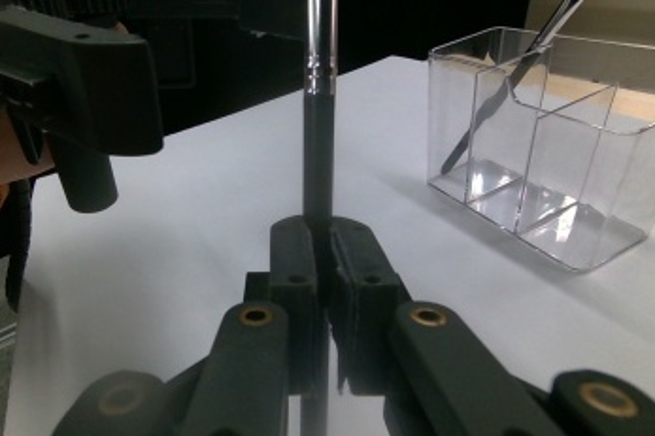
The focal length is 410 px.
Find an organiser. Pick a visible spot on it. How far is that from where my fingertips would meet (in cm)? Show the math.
Where the fingertips would meet: at (313, 250), depth ≈ 11.2 cm
Organiser: at (555, 117), depth ≈ 19.7 cm
Ahead = object depth − fingertip depth = 19.7 − 11.2 = 8.5 cm
Right of the fingertips ≈ 12.4 cm
Down from the fingertips ≈ -5.9 cm
Distance = √(ahead² + right² + down²) = √(8.5² + 12.4² + (-5.9)²) = 16.1 cm
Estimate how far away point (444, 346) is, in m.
0.061
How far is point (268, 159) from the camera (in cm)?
39.8
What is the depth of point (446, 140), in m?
0.274
